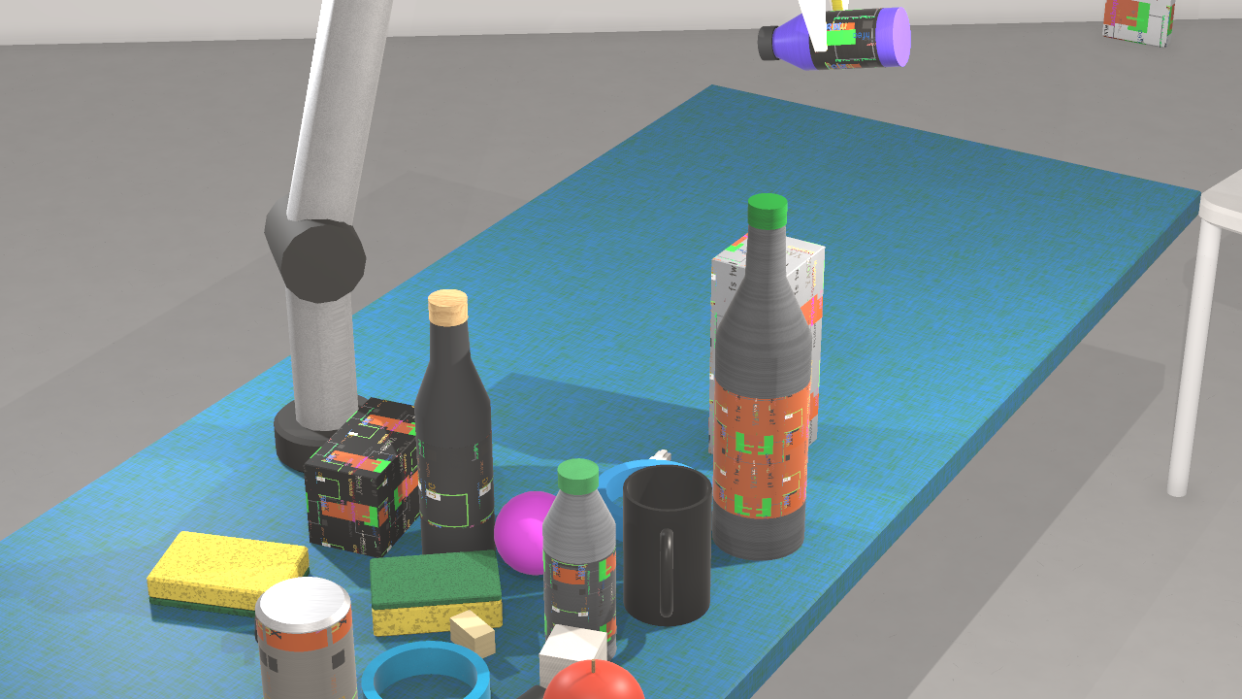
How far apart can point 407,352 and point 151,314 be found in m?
1.723

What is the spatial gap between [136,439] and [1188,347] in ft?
5.064

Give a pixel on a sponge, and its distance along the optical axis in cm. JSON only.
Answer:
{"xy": [222, 572], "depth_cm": 177.5}

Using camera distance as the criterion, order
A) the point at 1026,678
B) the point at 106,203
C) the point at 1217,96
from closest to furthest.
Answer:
the point at 1026,678 → the point at 106,203 → the point at 1217,96

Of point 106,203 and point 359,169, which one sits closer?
point 359,169

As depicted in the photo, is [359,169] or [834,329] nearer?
[359,169]

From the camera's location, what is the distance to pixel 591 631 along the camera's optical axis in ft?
5.507

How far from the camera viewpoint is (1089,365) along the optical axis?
3.599m

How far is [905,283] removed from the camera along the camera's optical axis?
227.1cm

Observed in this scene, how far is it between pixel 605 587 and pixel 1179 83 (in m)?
3.285

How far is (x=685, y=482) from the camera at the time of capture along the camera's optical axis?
1763mm

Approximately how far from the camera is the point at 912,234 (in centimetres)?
237.3

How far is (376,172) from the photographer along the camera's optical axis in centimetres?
428.1

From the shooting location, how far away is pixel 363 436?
1.860 m

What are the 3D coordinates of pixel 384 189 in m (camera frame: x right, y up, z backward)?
(-0.439, 0.296, -4.210)

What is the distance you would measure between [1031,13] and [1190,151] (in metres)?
0.744

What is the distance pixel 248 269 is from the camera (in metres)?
3.917

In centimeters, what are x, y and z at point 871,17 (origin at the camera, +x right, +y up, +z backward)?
(21.3, 28.1, -192.3)
